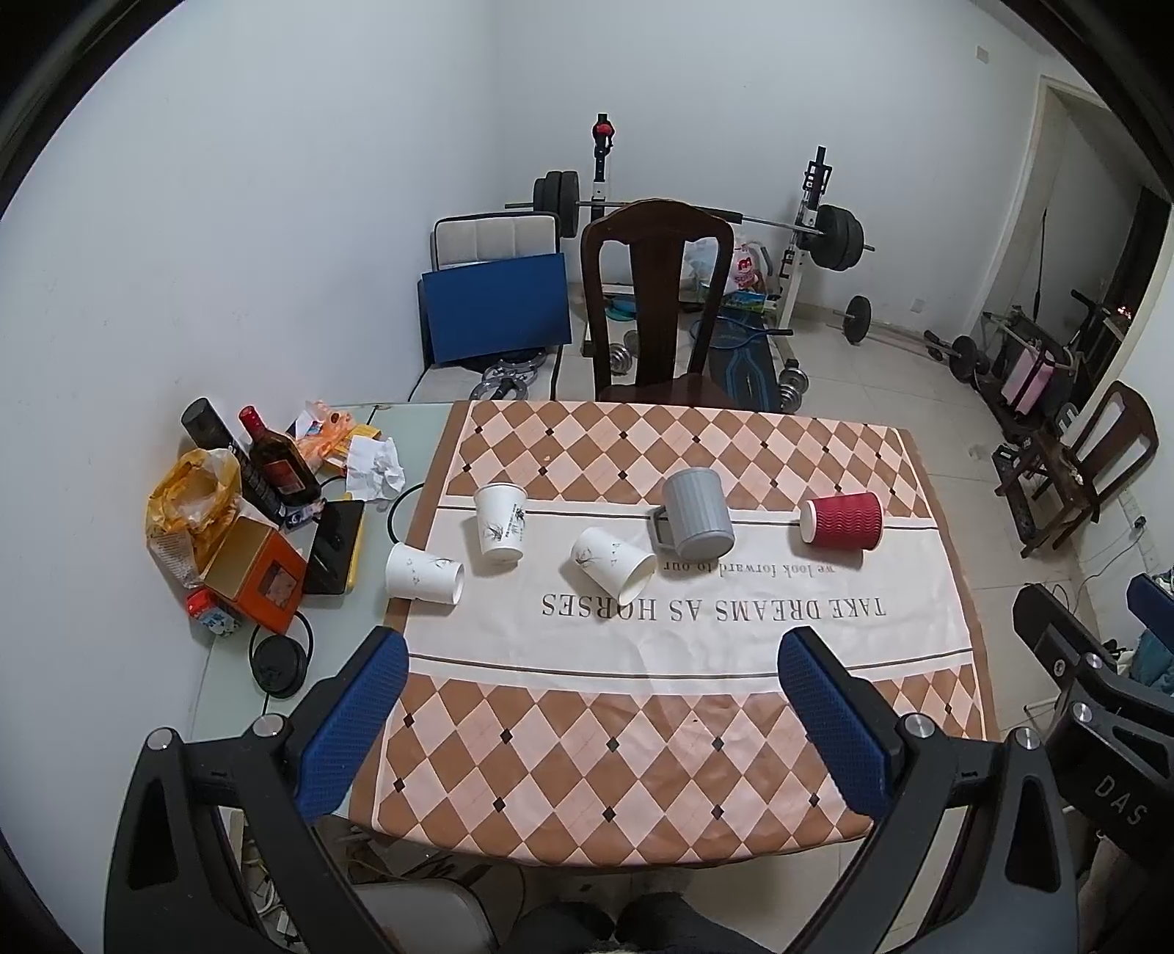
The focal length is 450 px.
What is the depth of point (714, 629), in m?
0.548
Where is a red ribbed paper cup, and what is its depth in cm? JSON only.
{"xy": [845, 521], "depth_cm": 56.7}
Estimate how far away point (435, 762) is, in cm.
44.2
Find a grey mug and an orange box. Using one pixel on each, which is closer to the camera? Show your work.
Grey mug: pixel (695, 511), depth ≈ 56.3 cm
Orange box: pixel (254, 568), depth ≈ 46.0 cm
Depths: 46.0 < 56.3
Closer to the camera: orange box
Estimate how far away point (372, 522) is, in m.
0.649
